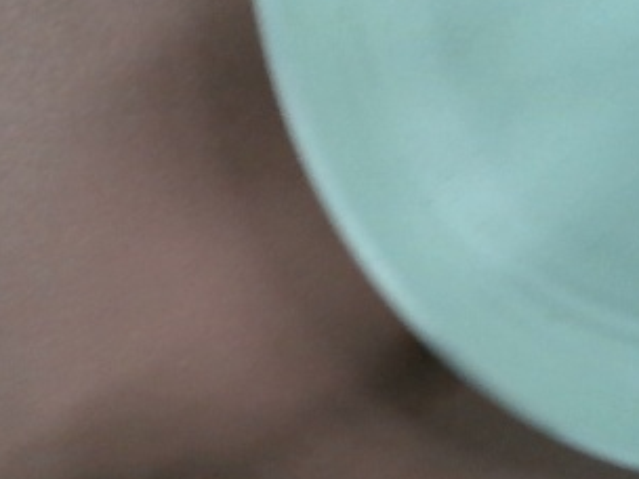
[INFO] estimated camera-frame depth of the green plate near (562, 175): 152 mm.
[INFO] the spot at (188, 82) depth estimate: 148 mm.
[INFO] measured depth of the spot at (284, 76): 121 mm.
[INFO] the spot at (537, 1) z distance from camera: 145 mm.
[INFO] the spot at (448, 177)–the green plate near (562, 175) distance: 23 mm.
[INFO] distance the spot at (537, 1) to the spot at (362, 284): 61 mm.
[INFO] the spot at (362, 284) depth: 159 mm.
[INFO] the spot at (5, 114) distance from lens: 147 mm.
